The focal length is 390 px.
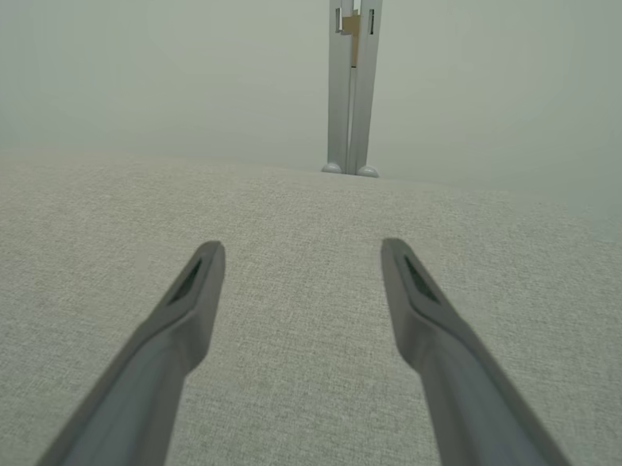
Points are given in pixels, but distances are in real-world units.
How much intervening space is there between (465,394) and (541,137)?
0.686 m

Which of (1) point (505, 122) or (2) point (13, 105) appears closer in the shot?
(1) point (505, 122)

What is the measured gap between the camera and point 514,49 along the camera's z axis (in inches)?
22.78

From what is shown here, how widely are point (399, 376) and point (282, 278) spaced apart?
0.343 ft

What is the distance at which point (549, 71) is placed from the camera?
1.911ft

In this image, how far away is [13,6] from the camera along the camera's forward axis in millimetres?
715

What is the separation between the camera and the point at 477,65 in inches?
23.69

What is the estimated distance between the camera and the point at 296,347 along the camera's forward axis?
236 millimetres

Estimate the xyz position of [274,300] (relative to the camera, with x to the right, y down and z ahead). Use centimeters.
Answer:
(-2.5, 4.6, 26.6)

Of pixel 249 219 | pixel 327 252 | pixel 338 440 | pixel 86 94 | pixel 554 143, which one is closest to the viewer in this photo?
pixel 338 440

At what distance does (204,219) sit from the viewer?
13.69 inches

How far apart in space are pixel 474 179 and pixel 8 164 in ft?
2.326

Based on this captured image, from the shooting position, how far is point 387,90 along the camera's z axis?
25.75 inches

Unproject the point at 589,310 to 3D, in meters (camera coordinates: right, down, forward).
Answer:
(0.181, 0.051, 0.266)

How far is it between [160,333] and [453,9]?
64.4 centimetres

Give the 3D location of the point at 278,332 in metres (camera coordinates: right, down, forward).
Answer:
(-0.020, 0.062, 0.245)

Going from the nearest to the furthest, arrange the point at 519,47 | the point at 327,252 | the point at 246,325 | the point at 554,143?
1. the point at 246,325
2. the point at 327,252
3. the point at 519,47
4. the point at 554,143

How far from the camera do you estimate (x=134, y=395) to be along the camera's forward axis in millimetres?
64

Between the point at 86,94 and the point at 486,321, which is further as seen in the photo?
the point at 86,94

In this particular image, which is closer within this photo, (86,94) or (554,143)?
(554,143)

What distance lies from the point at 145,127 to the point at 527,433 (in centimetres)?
87.5

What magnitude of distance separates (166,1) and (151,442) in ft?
2.508

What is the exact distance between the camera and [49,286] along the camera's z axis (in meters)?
0.277
